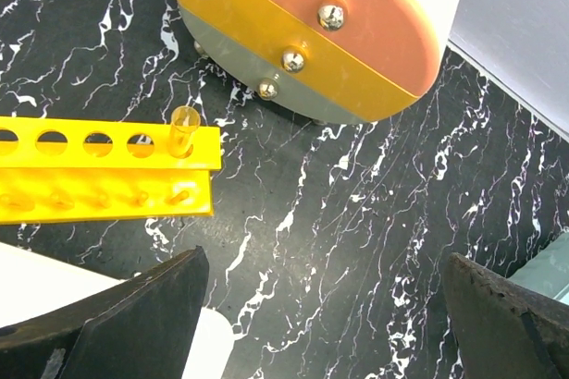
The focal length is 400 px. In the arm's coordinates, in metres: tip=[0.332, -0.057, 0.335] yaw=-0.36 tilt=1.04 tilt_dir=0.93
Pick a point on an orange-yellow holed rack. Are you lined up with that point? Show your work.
Orange-yellow holed rack: pixel (54, 182)
Where the gripper would land if it went straight down: (199, 254)
Gap right in the image ≈ -0.134 m
Gap up in the image ≈ 0.065 m
Image right, in the arm's axes = (cos(yaw), sin(yaw)) = (cos(-0.36), sin(-0.36)) = (0.936, -0.352)
Image up, in the arm's axes = (-sin(yaw), cos(yaw)) = (0.352, 0.936)
Move = gap right * image right + gap up * image up = -0.134 * (0.936, -0.352) + 0.065 * (0.352, 0.936) = (-0.103, 0.108) m
New position = tip + move = (0.332, -0.057) + (-0.103, 0.108) = (0.229, 0.051) m
Length of the move = sqrt((-0.103)^2 + 0.108^2) = 0.149 m
Lined up (within 0.02 m)? 0.149 >= 0.02, so no
